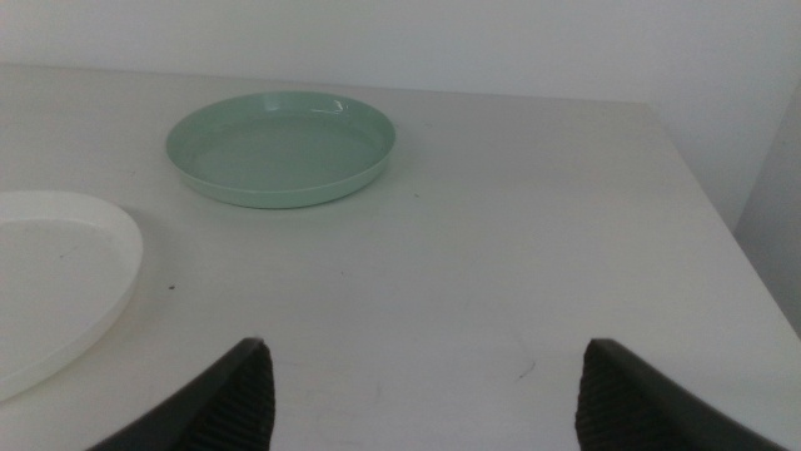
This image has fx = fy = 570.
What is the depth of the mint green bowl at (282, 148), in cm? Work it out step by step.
True span ≈ 17.8 cm
Opposite edges: (165, 149), (392, 149)
Span in the image = 392 - 165 = 227 px
Distance from the camera = focal length * true span / span in the image = 570 * 17.8 / 227 = 44.7 cm
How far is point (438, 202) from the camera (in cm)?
42.9
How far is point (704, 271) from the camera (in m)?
0.373
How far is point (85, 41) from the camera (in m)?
0.611
